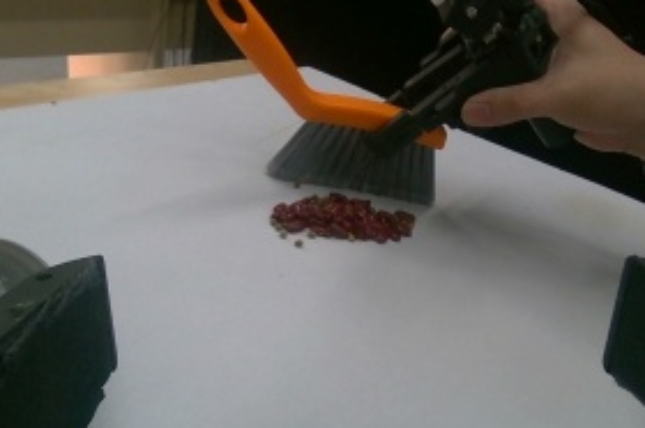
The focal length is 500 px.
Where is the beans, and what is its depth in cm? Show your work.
Pixel: (342, 217)
Endpoints: (270, 212), (413, 222)
Apparent span = √((413 - 270)² + (222 - 212)²) = 143 px
Physical span ≈ 11.4 cm
Distance from the camera = focal length × physical span / apparent span = 500 × 11.4 / 143 = 39.9 cm
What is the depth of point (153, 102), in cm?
49.3
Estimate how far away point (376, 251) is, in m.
0.352
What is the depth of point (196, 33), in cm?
158.1
